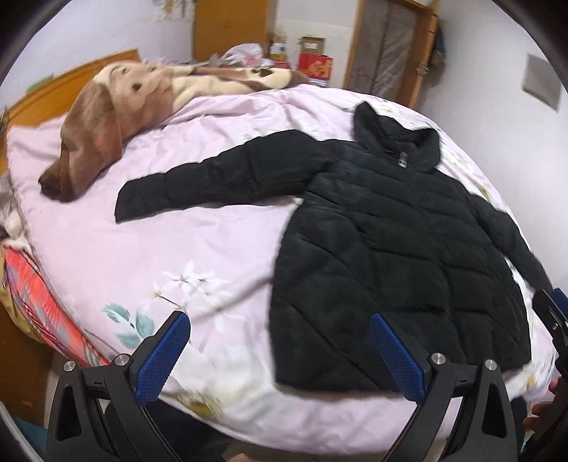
Is pixel column 120, row 175 nearer the camera than the black quilted puffer jacket at pixel column 391, row 249, or is it the reverse? Answer: the black quilted puffer jacket at pixel column 391, row 249
Range to the pink floral bed at pixel column 185, row 256? Answer: about 28 centimetres
Estimate depth: pixel column 453, row 337. Answer: about 20 centimetres
How far does the camera sit from pixel column 351, row 346? Answer: about 20 centimetres
Farther one, pixel column 284, row 147 or pixel column 196, row 215? Answer: pixel column 284, row 147
